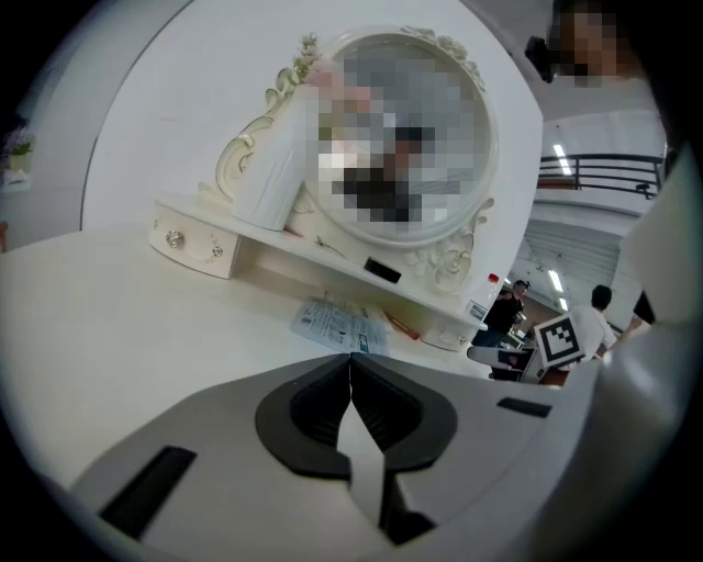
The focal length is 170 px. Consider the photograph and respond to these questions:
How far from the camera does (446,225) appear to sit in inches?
13.73

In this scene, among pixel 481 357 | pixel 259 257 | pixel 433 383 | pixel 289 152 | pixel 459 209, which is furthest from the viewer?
pixel 459 209

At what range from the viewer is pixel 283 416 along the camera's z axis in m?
0.047

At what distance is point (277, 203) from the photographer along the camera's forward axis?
212mm

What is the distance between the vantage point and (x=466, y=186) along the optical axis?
348mm

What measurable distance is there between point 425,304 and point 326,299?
0.583ft

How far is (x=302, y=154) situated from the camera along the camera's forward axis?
8.02 inches

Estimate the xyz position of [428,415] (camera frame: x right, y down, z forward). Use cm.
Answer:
(2.8, 5.0, 4.7)

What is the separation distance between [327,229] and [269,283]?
0.149 metres

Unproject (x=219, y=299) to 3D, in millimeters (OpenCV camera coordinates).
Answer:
(-160, 26, 170)

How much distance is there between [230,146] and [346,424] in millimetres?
450

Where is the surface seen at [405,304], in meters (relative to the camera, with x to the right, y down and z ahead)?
(0.127, 0.062, 0.369)

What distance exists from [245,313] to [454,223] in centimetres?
44.8

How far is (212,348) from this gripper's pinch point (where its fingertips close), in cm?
12.9

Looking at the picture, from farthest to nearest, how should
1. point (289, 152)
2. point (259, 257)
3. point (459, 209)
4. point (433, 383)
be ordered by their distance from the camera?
point (459, 209) > point (259, 257) > point (289, 152) > point (433, 383)

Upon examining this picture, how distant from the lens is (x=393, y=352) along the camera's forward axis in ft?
0.788

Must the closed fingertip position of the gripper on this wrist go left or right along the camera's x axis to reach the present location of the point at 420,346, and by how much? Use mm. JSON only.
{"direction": "right", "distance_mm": 128}

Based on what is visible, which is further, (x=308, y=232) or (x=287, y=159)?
(x=308, y=232)

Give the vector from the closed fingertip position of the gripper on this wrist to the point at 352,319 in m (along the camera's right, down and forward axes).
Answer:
(-0.006, 0.017, 0.162)

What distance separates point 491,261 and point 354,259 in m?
0.454

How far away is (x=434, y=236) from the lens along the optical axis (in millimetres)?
355

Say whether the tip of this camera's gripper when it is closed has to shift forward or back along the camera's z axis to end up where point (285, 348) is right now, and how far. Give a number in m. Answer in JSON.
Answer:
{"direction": "forward", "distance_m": 0.049}

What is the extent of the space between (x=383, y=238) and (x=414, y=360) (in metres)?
0.237

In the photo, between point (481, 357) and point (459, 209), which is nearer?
point (481, 357)

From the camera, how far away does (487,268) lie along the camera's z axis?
17.16 inches

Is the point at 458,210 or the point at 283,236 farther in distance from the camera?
the point at 458,210

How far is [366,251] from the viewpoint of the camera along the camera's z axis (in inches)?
13.66
